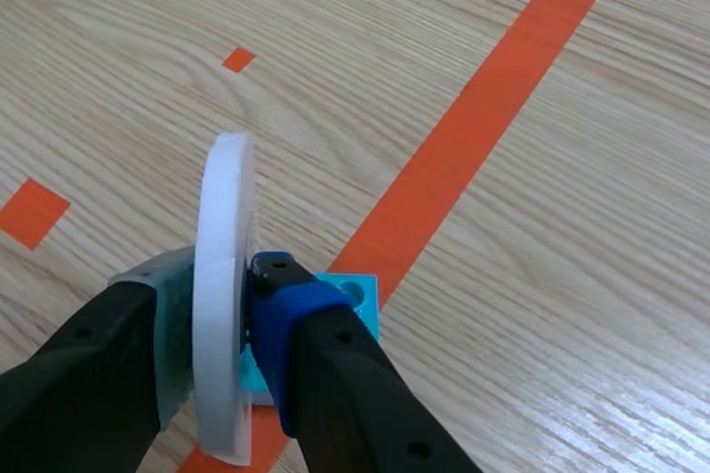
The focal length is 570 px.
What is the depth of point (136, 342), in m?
0.090
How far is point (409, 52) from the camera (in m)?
0.203
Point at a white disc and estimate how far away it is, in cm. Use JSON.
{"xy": [224, 242], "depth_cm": 9.3}
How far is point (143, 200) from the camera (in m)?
0.184
